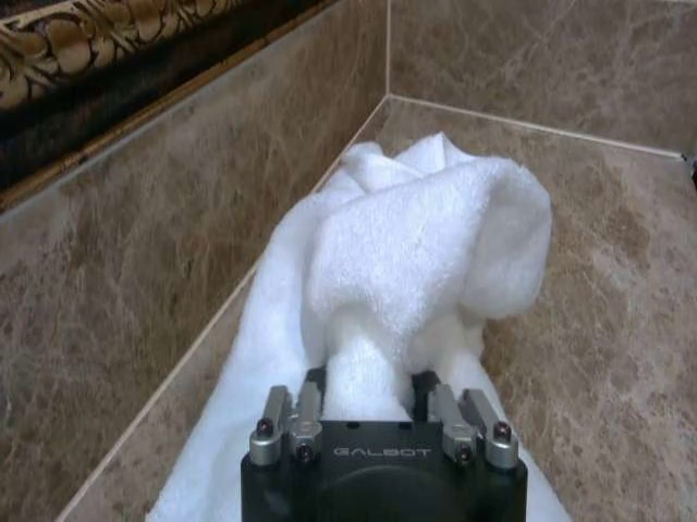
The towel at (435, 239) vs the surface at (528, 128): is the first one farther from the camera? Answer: nope
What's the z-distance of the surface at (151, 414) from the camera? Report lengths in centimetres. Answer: The surface at (151, 414) sits 23.0 centimetres from the camera.
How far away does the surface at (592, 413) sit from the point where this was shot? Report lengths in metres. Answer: The z-distance from the camera to the surface at (592, 413) is 0.223 metres.
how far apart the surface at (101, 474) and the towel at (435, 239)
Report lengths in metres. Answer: As the crow flies, the surface at (101, 474) to the towel at (435, 239) is 0.216 metres.
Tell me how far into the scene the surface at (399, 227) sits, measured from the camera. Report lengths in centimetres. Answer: The depth of the surface at (399, 227) is 17.8 centimetres.
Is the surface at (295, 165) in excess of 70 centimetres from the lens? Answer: nope
